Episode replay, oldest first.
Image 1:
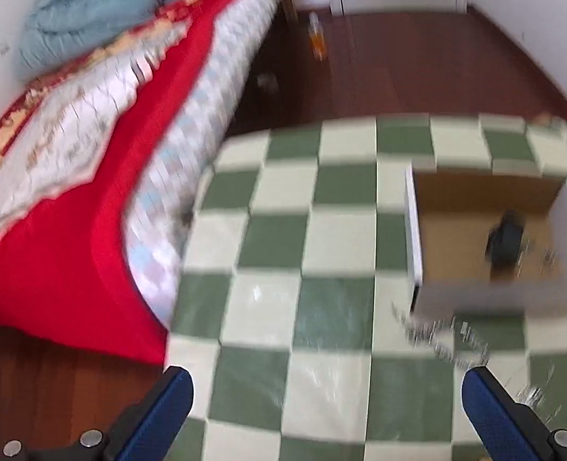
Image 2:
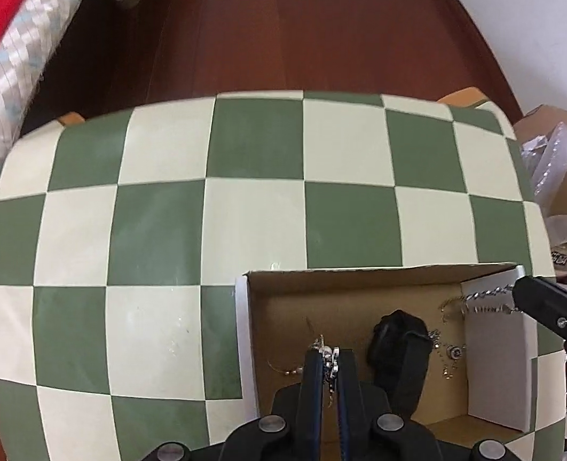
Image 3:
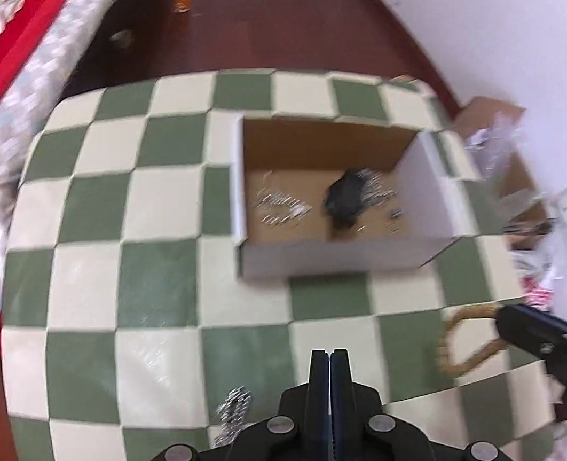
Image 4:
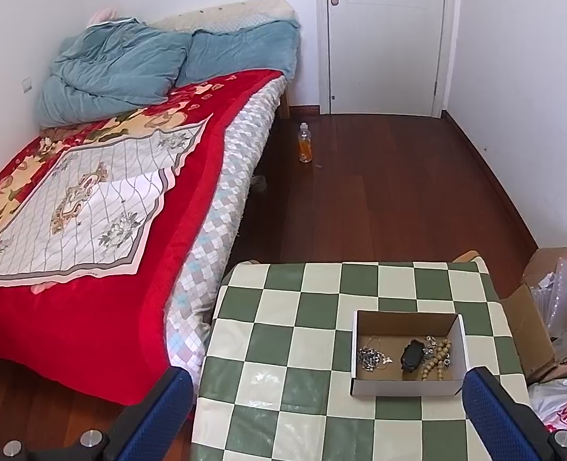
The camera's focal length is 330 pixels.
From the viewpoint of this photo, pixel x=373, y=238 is 132.9 centimeters away.
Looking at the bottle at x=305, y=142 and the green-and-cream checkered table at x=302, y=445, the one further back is the bottle.
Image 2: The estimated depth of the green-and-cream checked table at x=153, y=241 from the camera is 22.6 centimeters.
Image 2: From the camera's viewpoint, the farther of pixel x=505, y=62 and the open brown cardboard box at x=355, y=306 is pixel x=505, y=62.
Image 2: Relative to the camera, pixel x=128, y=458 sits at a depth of 17.9 centimeters.
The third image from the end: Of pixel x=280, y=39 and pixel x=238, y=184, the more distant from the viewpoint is pixel x=280, y=39.
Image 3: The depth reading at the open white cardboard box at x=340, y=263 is 26.5 centimeters.
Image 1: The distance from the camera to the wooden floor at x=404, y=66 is 128.6 centimeters.
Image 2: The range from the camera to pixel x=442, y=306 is 23.0 centimeters.
